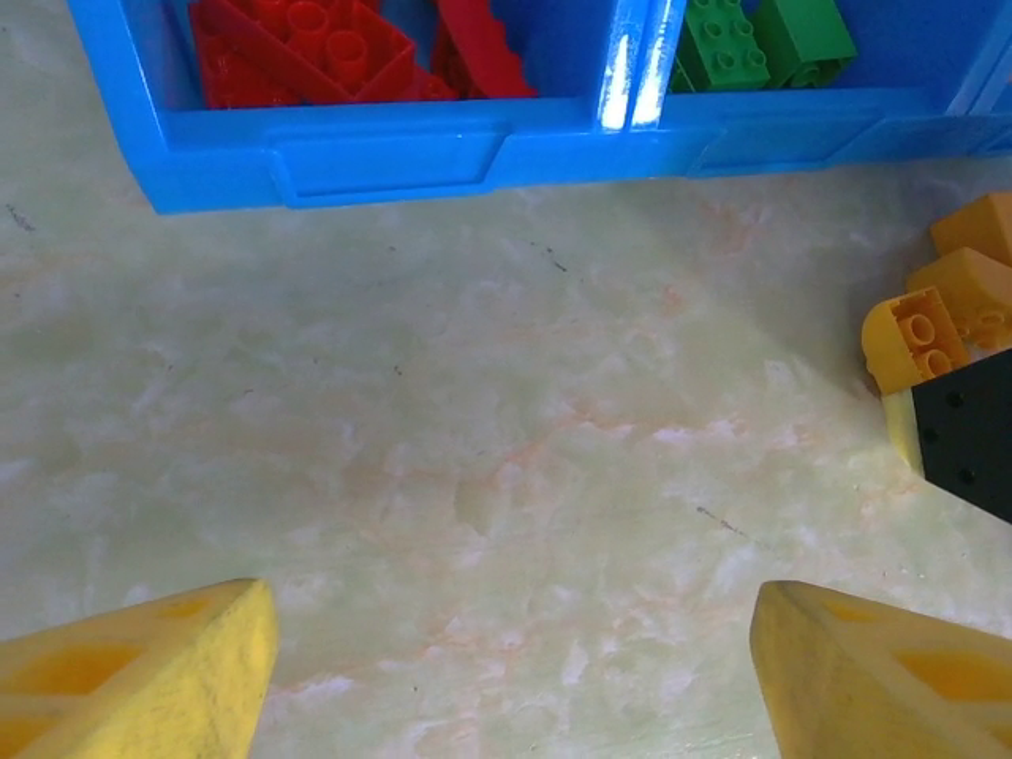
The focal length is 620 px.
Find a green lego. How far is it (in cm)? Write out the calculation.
Pixel: (802, 35)
Edges: (759, 44), (854, 44)
Size in pixels = 854 − 759 = 95 px
Physical size ≈ 4.0 cm
Depth = focal length × physical size / size in pixels = 620 × 4.0 / 95 = 26.1 cm
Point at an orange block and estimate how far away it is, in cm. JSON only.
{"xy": [971, 280], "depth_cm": 26.3}
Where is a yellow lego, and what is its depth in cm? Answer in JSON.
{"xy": [911, 343], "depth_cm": 24.7}
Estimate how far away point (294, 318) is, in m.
0.22
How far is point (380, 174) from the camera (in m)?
0.21
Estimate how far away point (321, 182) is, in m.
0.20
